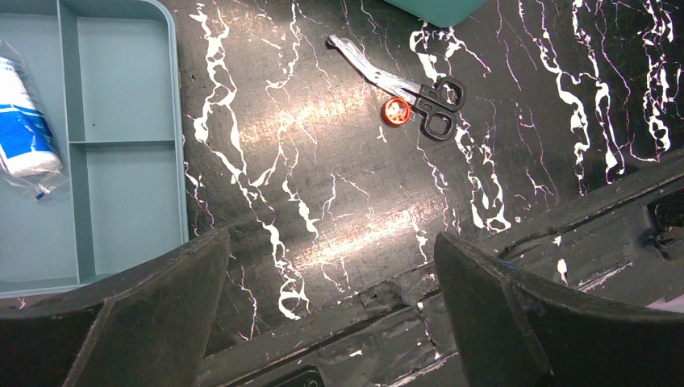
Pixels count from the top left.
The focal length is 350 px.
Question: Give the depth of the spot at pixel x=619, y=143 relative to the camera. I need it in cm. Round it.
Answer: Maybe 39 cm.

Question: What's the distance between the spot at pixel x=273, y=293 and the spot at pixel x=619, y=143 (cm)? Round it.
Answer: It comes to 41 cm.

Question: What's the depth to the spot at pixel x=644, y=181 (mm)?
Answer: 395 mm, roughly.

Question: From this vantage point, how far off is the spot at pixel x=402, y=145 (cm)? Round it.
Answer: Somewhere near 33 cm.

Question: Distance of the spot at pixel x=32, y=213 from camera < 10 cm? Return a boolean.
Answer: False

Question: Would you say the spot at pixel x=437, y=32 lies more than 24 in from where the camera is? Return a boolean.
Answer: False

